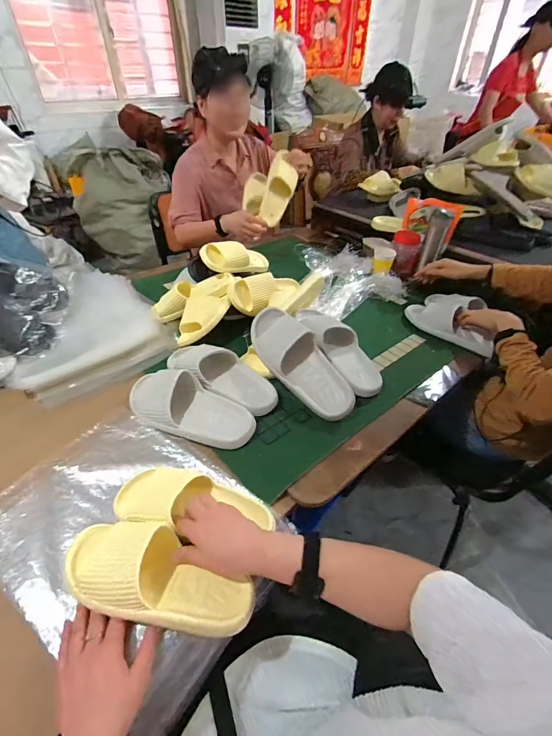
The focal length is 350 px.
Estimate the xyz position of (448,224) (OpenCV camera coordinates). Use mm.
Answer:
(603, -502, 1213)

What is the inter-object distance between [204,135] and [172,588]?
1504 mm

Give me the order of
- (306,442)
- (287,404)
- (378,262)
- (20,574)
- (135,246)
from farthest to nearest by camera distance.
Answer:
1. (135,246)
2. (378,262)
3. (287,404)
4. (306,442)
5. (20,574)

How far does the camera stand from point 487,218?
1.56 metres

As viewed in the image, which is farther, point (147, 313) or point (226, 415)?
point (147, 313)

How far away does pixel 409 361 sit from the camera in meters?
0.89

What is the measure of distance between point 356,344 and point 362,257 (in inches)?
24.89

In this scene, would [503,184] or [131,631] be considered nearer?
[131,631]

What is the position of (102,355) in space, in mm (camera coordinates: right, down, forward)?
(-401, -28, 801)

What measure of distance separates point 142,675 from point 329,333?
0.66 metres

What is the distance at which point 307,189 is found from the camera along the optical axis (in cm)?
257.3

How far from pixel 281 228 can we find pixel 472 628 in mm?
1697

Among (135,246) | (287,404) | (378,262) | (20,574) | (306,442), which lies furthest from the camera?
(135,246)

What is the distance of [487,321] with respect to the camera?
910 millimetres

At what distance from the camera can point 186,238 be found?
1429 millimetres

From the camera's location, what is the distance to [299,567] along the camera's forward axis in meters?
0.42

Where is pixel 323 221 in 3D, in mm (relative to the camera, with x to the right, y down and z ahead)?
(228, -705, 1673)

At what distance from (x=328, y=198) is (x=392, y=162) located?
0.47 m

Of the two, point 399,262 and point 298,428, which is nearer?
point 298,428

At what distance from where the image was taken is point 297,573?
1.400 ft

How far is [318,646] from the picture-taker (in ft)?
1.67

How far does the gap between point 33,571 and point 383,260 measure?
1.27 metres

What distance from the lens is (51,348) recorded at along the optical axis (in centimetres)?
84.3
